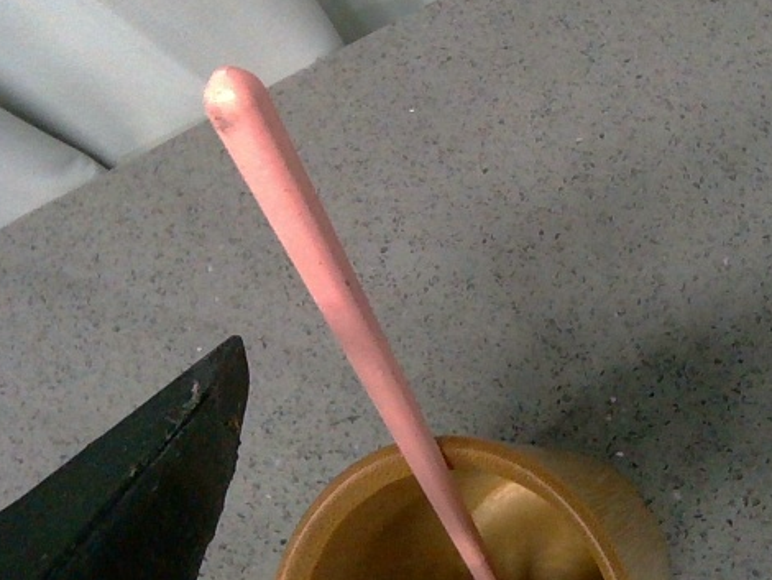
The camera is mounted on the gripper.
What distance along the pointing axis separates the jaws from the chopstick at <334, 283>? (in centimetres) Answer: Around 0.7 cm
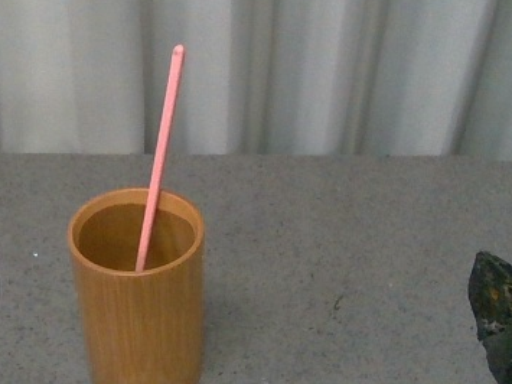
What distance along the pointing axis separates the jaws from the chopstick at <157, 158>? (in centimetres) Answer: Around 23.7 cm
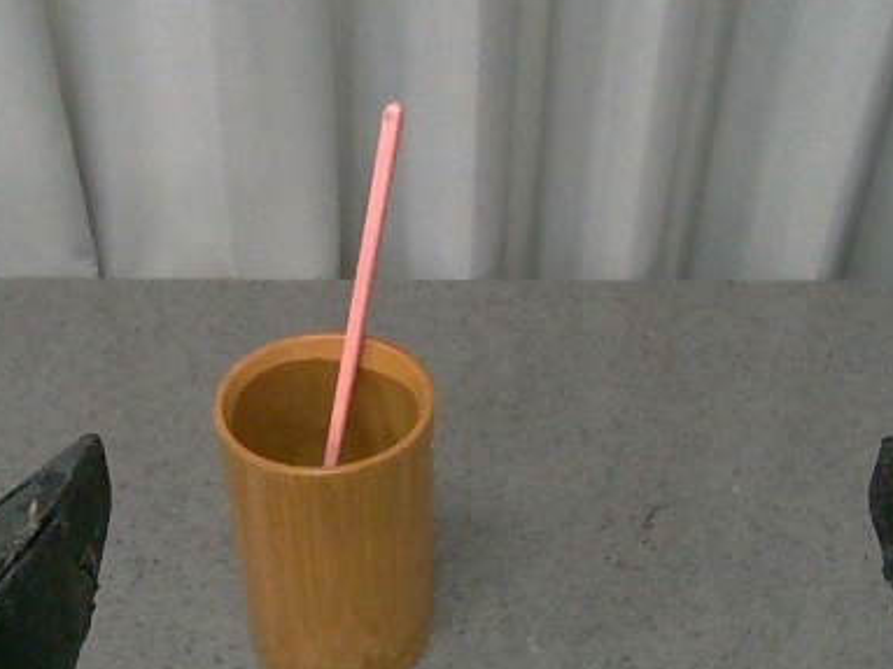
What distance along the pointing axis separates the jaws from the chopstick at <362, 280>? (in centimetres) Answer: Around 23.8 cm
